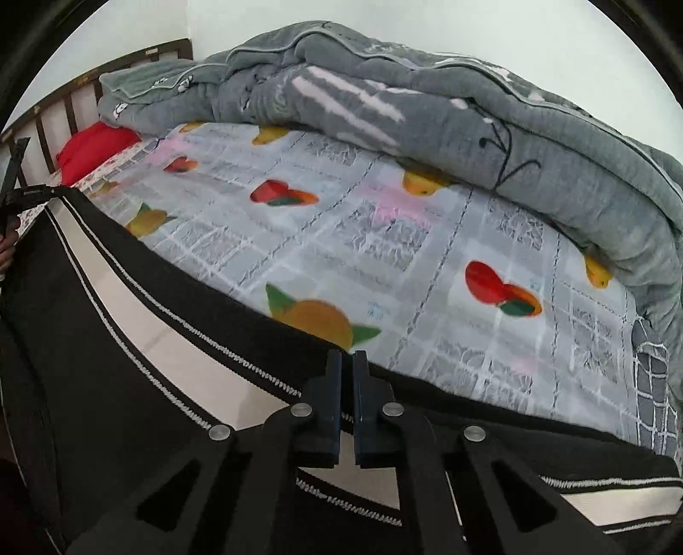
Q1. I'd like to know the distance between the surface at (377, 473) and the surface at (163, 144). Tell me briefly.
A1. The distance of the surface at (377, 473) from the surface at (163, 144) is about 64.6 centimetres.

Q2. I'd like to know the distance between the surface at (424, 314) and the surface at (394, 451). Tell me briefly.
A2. The distance of the surface at (424, 314) from the surface at (394, 451) is about 12.8 centimetres.

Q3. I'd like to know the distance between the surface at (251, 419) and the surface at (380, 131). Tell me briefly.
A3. The distance of the surface at (251, 419) from the surface at (380, 131) is about 29.8 centimetres.

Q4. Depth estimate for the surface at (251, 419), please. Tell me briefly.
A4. Measured from the camera, the surface at (251, 419) is 12.2 centimetres away.

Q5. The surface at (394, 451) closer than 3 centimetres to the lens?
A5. no

